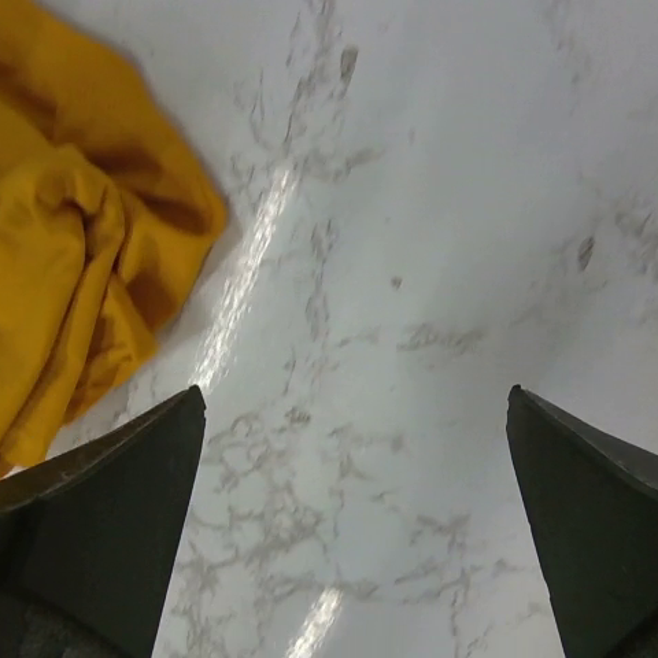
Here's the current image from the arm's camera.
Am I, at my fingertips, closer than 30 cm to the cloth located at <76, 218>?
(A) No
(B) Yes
B
